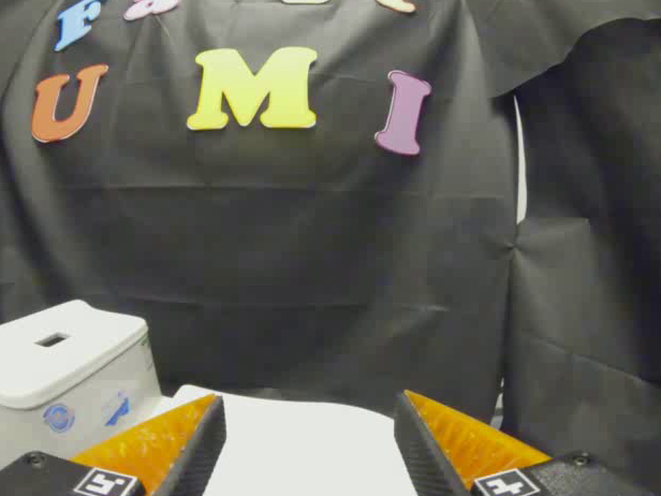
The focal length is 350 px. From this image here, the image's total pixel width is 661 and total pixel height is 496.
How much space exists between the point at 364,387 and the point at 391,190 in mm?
762

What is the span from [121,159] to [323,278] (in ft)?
2.541

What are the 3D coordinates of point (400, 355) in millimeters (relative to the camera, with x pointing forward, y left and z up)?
(1102, -241, -416)

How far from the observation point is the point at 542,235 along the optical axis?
0.887 metres

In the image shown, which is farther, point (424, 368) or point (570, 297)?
point (424, 368)

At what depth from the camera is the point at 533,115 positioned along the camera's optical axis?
0.816 m

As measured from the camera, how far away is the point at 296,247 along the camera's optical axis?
1035 mm

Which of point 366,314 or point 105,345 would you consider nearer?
point 105,345

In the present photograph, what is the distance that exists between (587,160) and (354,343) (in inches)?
37.84

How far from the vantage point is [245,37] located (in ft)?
2.883

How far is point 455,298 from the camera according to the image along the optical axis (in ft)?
3.419

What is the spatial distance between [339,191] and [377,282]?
0.349 metres

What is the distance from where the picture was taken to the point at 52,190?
86.3 cm

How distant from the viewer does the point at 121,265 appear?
96.5 cm

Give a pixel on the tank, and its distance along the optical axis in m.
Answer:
[49, 355], 0.332 m

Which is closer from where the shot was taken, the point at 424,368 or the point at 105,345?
the point at 105,345

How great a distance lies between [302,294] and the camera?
1067 mm

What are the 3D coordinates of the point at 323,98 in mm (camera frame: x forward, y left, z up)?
(946, 17, 515)
